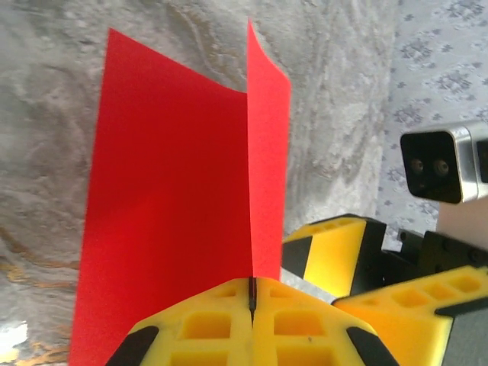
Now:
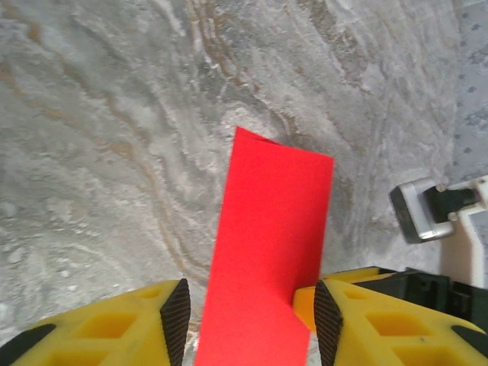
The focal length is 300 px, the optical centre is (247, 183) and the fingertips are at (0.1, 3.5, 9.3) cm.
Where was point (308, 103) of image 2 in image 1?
[229, 3]
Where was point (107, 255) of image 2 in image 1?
out of view
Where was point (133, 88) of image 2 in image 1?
out of view
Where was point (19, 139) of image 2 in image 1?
out of view
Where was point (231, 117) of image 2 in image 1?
[87, 7]
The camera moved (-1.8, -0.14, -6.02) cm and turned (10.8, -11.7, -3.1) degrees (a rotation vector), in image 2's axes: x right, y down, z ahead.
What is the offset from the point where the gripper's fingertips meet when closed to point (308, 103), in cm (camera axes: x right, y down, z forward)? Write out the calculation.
Same point in image 1: (229, 3)
Lens distortion: small
With the camera's turn undone = (229, 3) rotated by (-10.8, 11.7, 3.1) degrees = (297, 72)
Shift in y = 72 - 103 = -31 px
Pixels from centre = 72 - 183 = -111 px
Depth = (focal length × move down - pixels from centre × move ahead) / shift = (300 × (-0.14) - (-111) × (-6.02)) / (-31) = (-42 - 668.22) / (-31) = -710.22 / (-31) = 22.9 cm
Right of the camera = (x - centre x) × depth / focal length = (308 - 247) × 22.9 / 300 = 4.7 cm
Down from the camera = (y - centre y) × depth / focal length = (103 - 183) × 22.9 / 300 = -6.1 cm
From the fingertips = (right, down, depth) - fingertips = (4.7, -6.1, 22.9) - (0.1, 3.5, 9.3) = (4.6, -9.6, 13.6) cm
Would closing now pinch that exact spot? no
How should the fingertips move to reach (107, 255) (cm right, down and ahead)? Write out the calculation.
Same point in image 1: out of view, so can't triangulate
Estimated depth ≈ 12.8 cm
Right of the camera = (x - centre x) × depth / focal length = (107 - 247) × 12.8 / 300 = -6.0 cm
Down from the camera = (y - centre y) × depth / focal length = (255 - 183) × 12.8 / 300 = 3.1 cm
From the fingertips = (right, down, depth) - fingertips = (-6.0, 3.1, 12.8) - (0.1, 3.5, 9.3) = (-6.1, -0.4, 3.5) cm
Would closing now pinch that exact spot? no
